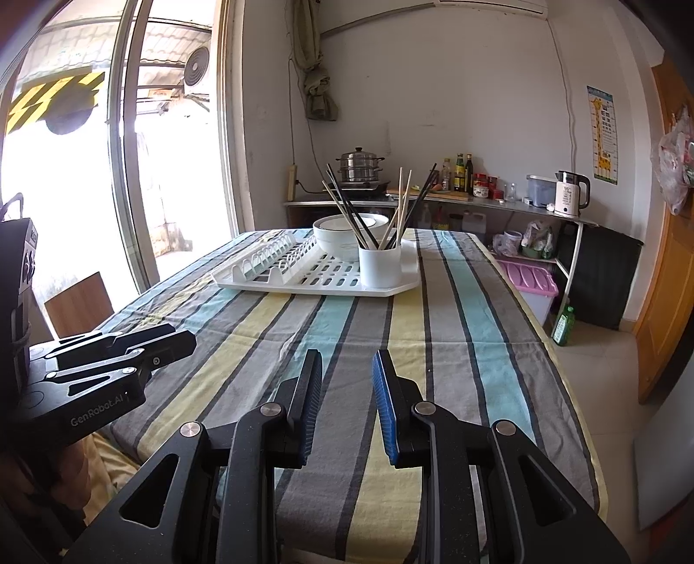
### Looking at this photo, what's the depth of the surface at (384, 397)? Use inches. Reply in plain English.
Somewhere near 3.5 inches.

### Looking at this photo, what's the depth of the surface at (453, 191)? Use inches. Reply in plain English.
Somewhere near 57.1 inches.

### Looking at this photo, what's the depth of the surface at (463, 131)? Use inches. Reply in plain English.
Somewhere near 54.2 inches.

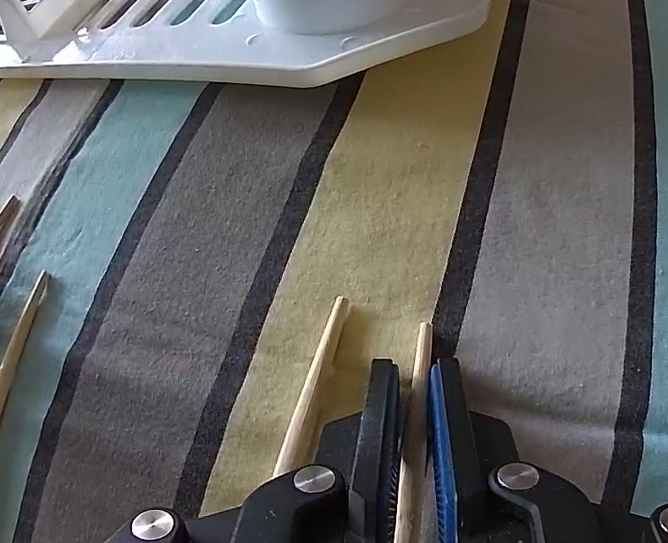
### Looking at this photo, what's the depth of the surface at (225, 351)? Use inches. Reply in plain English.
Somewhere near 5.5 inches.

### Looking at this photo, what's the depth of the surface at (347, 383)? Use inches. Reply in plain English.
Somewhere near 5.1 inches.

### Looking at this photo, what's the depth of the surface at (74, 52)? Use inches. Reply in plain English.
Somewhere near 8.0 inches.

